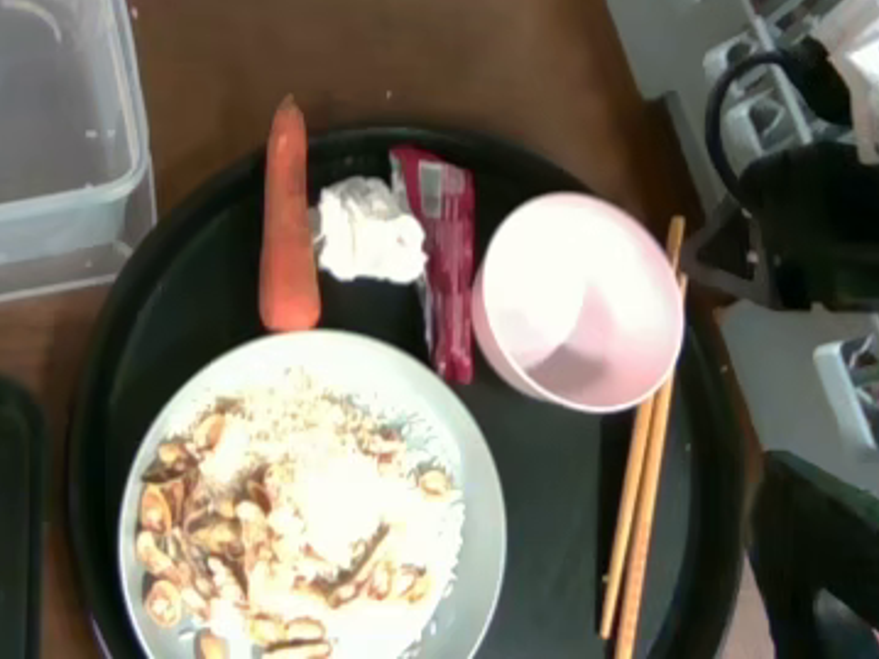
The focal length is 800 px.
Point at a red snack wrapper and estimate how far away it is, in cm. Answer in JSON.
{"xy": [434, 184], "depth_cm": 46.7}
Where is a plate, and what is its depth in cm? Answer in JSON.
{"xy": [353, 366], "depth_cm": 41.2}
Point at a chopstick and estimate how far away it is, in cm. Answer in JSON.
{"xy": [647, 447], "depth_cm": 44.1}
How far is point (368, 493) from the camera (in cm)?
39.0
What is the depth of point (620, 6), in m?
0.570
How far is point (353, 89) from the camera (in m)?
0.495
